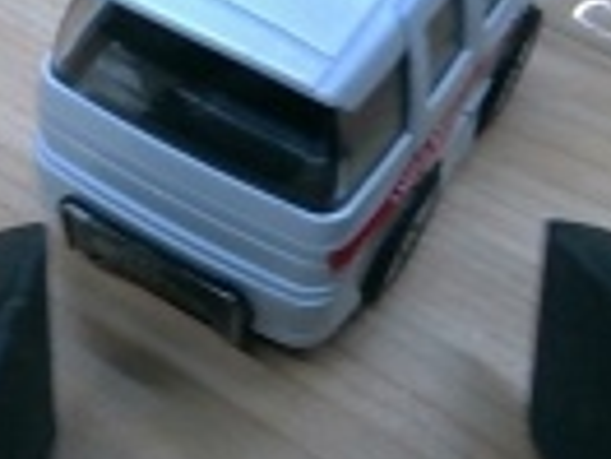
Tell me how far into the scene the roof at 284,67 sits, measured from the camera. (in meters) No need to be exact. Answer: 0.09m
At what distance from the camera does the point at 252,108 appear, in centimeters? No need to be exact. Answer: 10cm
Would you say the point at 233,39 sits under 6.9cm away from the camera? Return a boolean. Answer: False
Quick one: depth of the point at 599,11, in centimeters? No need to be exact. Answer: 15cm
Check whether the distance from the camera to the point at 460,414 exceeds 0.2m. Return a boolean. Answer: False
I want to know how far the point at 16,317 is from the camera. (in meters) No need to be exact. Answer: 0.08m
